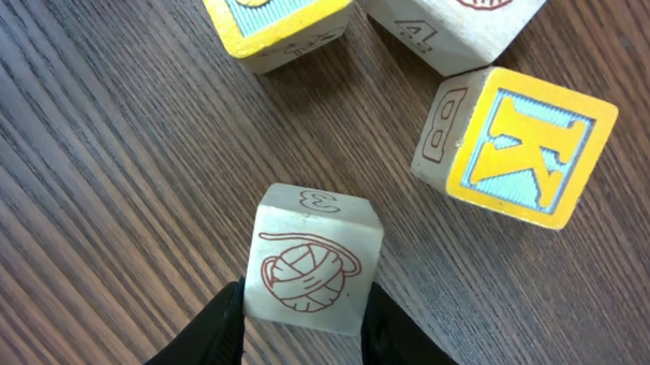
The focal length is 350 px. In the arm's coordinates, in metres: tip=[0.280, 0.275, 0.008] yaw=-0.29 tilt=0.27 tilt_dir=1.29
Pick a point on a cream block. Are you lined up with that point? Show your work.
Cream block: at (312, 260)
Spot straight below the gripper: (302, 298)
Error right in the image ≈ 0.002 m
Error up in the image ≈ 0.014 m
Image right, in the arm's axes = (cos(yaw), sin(yaw)) = (cos(-0.29), sin(-0.29)) = (0.958, -0.286)
Image up, in the arm's axes = (-sin(yaw), cos(yaw)) = (0.286, 0.958)
Move = error right * image right + error up * image up = 0.002 * (0.958, -0.286) + 0.014 * (0.286, 0.958) = (0.006, 0.013) m
New position = tip + move = (0.280, 0.275) + (0.006, 0.013) = (0.286, 0.288) m
Distance to move = sqrt(0.006^2 + 0.013^2) = 0.014 m
Lined up (within 0.02 m)? 0.014 < 0.02, so yes
